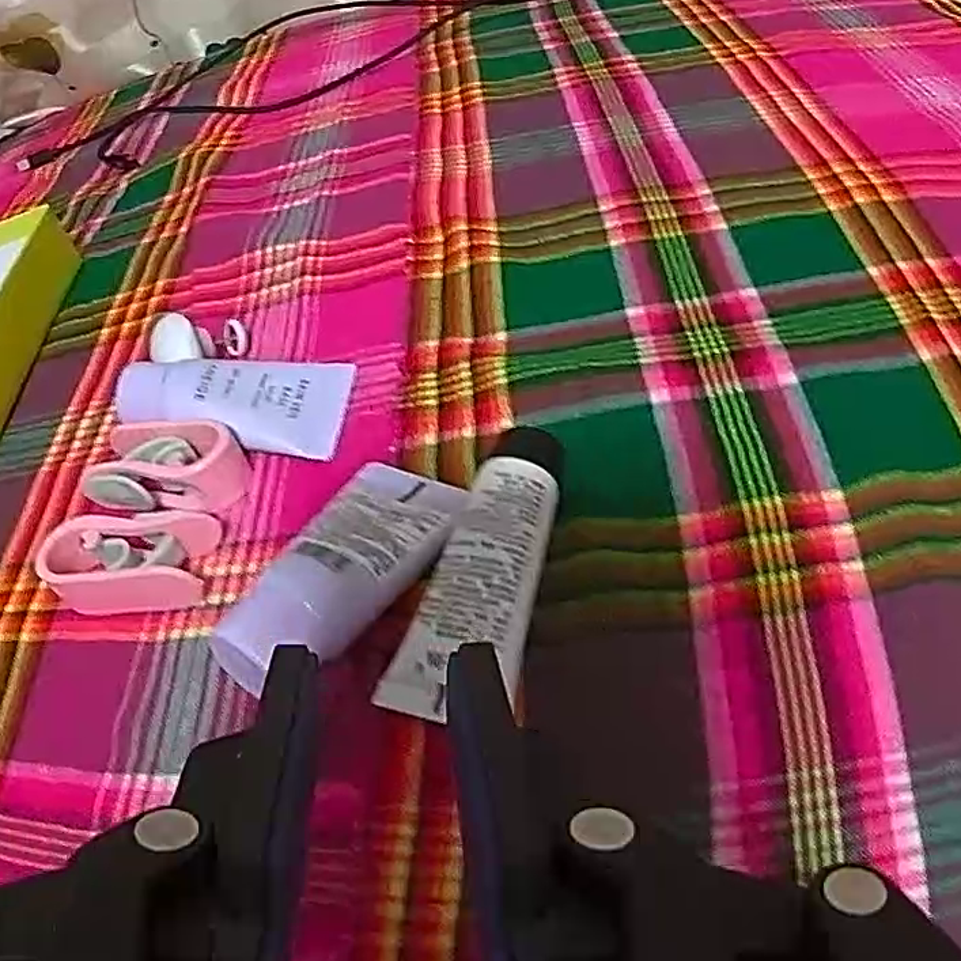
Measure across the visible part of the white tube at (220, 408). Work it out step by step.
Physical size ~ 6.9 cm
Opposite edges: (115, 405), (344, 412)
Size in pixels = sqrt((344 - 115)**2 + (412 - 405)**2) = 229 px
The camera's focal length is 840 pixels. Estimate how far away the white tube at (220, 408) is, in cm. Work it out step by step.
Depth = focal length * physical size / size in pixels = 840 * 6.9 / 229 = 25.3 cm
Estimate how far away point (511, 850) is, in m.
0.08
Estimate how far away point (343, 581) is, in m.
0.18
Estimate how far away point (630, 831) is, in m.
0.08
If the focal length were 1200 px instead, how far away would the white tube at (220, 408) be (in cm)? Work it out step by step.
Depth = focal length * physical size / size in pixels = 1200 * 6.9 / 229 = 36.2 cm
